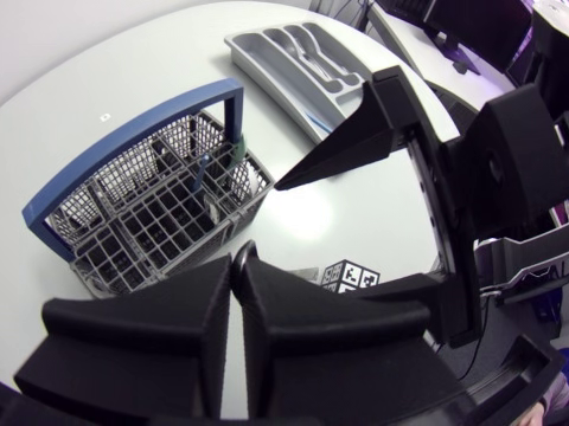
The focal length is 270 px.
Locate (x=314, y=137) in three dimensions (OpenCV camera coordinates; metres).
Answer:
(0.056, -0.130, 0.458)

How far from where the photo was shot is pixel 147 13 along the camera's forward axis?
504mm

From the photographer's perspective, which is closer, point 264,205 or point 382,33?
point 264,205

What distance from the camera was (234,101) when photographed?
0.716ft

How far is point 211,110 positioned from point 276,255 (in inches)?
10.90

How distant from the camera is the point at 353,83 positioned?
0.542 meters

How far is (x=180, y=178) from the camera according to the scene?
0.257m

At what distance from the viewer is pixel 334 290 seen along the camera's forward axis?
328mm

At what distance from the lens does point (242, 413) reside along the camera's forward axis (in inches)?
11.20

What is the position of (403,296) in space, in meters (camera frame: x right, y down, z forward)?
(0.059, 0.041, 0.118)

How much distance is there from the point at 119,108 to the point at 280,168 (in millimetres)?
315

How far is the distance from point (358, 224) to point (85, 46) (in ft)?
2.418

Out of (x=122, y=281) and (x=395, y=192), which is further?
(x=395, y=192)

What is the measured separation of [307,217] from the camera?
0.416 m

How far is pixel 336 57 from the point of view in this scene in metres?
0.596

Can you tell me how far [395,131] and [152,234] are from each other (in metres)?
0.223

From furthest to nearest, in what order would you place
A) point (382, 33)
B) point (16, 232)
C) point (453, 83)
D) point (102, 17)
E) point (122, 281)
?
point (382, 33), point (453, 83), point (102, 17), point (16, 232), point (122, 281)

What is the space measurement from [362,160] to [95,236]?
23.4 centimetres

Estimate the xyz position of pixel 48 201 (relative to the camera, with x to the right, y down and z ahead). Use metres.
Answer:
(-0.152, -0.004, 0.125)

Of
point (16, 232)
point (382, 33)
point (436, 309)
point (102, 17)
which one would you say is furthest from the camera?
point (382, 33)

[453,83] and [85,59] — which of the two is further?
[453,83]

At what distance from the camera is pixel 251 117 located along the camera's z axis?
46.1cm

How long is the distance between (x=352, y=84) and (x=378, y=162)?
0.193m
